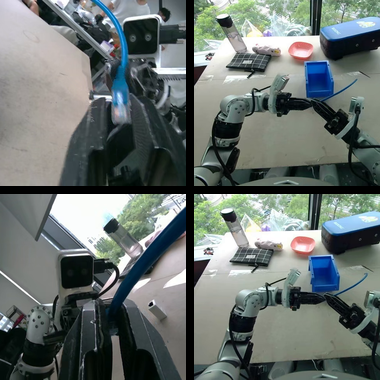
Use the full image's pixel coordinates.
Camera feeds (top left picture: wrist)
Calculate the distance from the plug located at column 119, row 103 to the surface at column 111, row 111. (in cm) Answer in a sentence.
The segment joining the plug located at column 119, row 103 and the surface at column 111, row 111 has a length of 0.7 cm.
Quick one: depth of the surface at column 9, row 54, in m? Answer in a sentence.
Relative to the camera, the surface at column 9, row 54 sits at a depth of 0.306 m.
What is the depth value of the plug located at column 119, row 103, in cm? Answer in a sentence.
The depth of the plug located at column 119, row 103 is 8.4 cm.
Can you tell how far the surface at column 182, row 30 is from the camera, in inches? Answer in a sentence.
The surface at column 182, row 30 sits 6.6 in from the camera.
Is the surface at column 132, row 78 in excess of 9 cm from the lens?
yes
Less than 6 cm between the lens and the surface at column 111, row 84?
no
